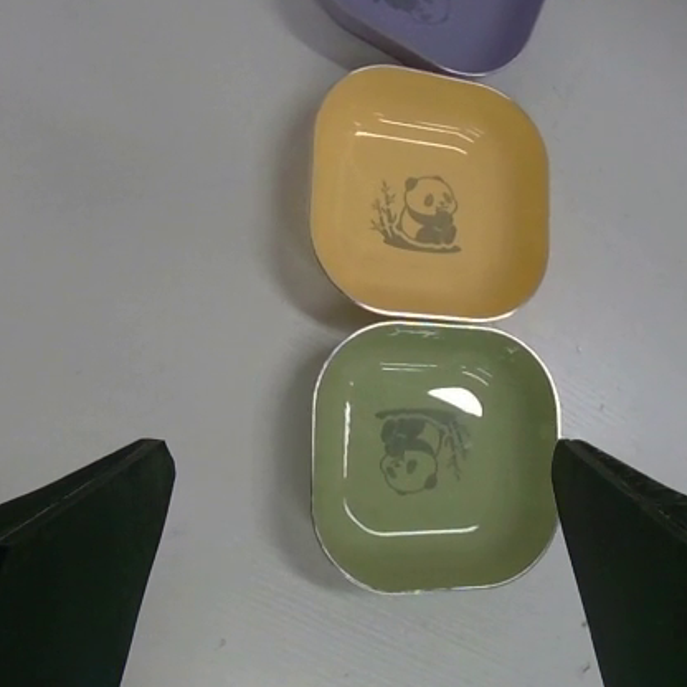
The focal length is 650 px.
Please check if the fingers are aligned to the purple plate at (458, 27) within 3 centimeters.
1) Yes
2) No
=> 2
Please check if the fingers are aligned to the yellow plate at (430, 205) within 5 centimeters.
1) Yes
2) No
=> 2
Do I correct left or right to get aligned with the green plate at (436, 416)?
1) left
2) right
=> 2
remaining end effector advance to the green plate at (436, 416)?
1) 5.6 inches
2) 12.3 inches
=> 1
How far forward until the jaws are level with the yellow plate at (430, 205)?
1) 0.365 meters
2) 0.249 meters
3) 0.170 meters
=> 2
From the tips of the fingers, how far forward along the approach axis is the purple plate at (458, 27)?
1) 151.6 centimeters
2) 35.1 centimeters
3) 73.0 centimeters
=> 2
